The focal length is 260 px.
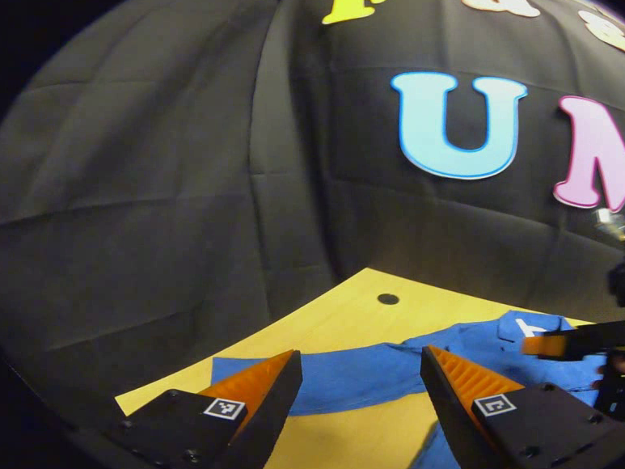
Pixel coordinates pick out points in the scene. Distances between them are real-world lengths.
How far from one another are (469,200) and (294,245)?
55.8cm

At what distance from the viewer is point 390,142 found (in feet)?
2.067

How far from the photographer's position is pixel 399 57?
521mm

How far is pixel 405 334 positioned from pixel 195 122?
81.5 cm

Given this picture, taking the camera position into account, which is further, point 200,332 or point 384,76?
point 200,332

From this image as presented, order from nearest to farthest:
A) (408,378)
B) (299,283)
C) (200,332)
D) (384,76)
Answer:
(408,378), (384,76), (200,332), (299,283)

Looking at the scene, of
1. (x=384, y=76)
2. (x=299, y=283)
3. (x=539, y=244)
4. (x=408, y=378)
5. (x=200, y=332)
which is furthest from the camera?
(x=299, y=283)

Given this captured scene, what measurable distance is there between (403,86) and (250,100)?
0.448 metres

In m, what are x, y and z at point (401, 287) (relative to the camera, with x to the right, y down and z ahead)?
(0.248, 0.170, 0.680)

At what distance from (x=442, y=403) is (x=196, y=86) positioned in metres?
0.875

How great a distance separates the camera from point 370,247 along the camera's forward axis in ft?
2.591

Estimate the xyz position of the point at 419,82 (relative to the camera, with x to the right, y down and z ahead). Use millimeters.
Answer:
(250, -450, 514)

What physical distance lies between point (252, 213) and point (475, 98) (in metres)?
0.711

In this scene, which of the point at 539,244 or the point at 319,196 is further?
the point at 319,196

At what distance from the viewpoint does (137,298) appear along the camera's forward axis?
1.943 ft

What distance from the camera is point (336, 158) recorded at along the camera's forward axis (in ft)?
2.485

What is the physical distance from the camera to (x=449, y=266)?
2.071ft

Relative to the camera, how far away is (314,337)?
0.461 m

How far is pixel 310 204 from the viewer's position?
2.754 feet

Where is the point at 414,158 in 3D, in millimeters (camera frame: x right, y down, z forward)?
(253, -227, 598)

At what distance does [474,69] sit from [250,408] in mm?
750

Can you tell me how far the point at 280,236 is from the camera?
831 millimetres

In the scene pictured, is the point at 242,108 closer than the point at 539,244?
No
